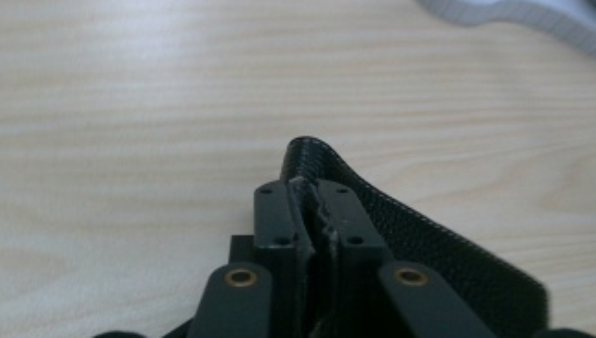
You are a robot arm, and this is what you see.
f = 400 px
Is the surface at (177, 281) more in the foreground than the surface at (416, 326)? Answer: No.
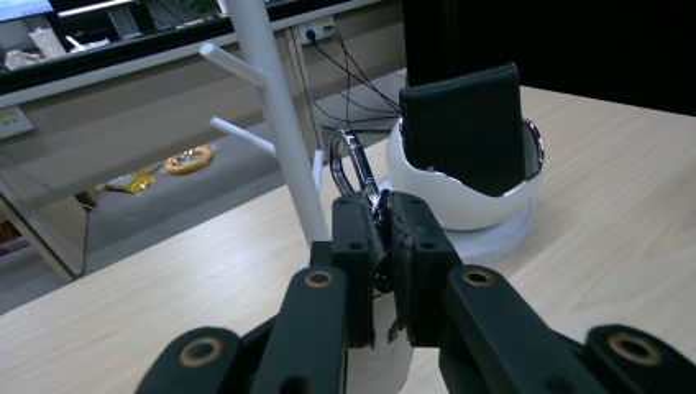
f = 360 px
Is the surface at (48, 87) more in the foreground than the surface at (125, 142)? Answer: Yes.
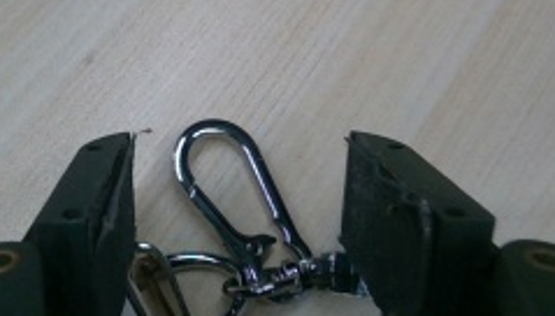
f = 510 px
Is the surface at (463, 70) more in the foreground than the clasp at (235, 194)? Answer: No.
